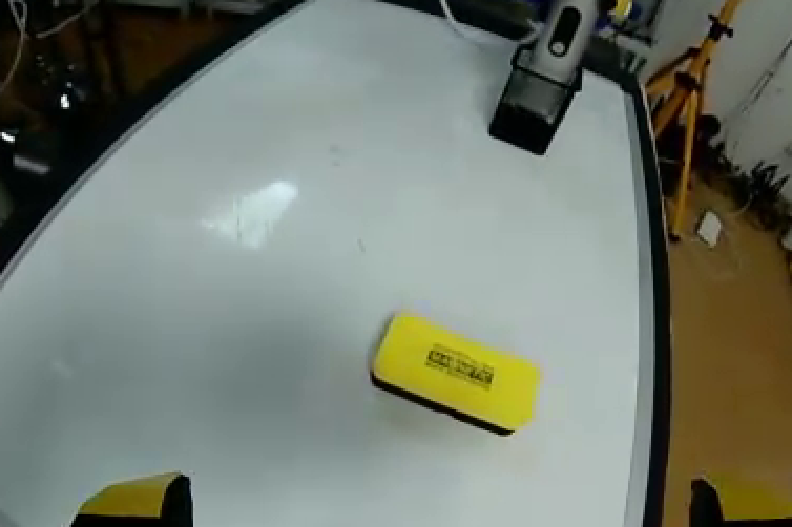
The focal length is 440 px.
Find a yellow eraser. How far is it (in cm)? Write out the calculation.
Pixel: (427, 366)
Edge pixels: (381, 345), (531, 405)
Size in the image = sqrt((531 - 381)^2 + (405 - 345)^2) = 162 px
Physical size: about 10.9 cm
Distance = focal length * physical size / size in the image = 440 * 10.9 / 162 = 29.6 cm
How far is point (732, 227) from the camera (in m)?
1.904
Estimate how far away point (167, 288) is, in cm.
29.9
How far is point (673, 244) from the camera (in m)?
1.689
